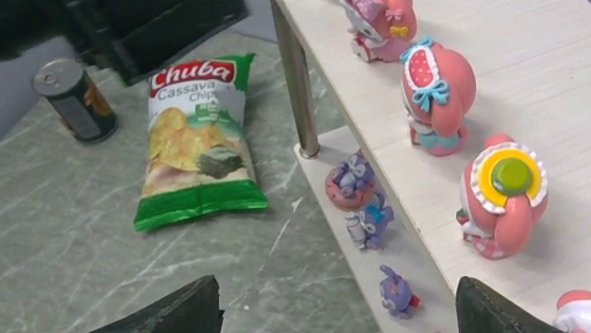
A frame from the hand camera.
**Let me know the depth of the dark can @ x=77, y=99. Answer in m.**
0.690 meters from the camera.

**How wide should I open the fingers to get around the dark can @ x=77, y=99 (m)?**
Somewhere near 0.067 meters.

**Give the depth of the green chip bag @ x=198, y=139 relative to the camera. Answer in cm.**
64.9 centimeters.

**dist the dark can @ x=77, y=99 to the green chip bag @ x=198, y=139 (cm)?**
Roughly 20.4 centimeters in a straight line.

